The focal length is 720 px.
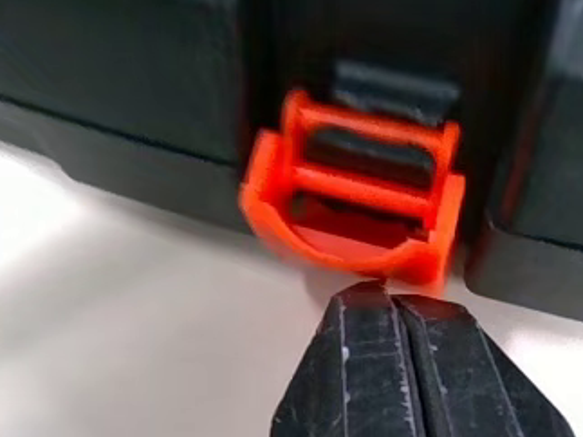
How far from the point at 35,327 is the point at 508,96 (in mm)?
87

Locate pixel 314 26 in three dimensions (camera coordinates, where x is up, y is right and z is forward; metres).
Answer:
(0.022, 0.003, 0.084)

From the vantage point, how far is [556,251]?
3.44 inches

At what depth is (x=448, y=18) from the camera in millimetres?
77

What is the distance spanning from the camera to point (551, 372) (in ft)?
0.347

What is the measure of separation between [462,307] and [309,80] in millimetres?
34

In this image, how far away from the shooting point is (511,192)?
8.2 centimetres

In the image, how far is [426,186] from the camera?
8.8cm

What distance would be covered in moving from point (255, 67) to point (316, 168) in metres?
0.015

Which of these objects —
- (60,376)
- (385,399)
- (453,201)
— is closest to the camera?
(385,399)

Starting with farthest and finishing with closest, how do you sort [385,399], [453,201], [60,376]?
1. [60,376]
2. [453,201]
3. [385,399]

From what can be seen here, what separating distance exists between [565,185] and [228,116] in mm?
40

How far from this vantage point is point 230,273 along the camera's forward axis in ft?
0.412

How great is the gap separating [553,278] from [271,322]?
4.7cm

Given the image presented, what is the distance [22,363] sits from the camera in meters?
0.120

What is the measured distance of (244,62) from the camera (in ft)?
0.269

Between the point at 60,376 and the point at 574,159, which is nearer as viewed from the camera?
the point at 574,159

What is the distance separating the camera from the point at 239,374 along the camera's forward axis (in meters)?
0.115

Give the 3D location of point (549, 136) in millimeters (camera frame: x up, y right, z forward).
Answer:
(8, 27, 73)

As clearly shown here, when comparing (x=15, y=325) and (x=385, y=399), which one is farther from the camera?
(x=15, y=325)

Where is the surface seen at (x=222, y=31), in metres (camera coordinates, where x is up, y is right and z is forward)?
(0.019, -0.007, 0.077)

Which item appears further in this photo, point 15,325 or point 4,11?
point 15,325
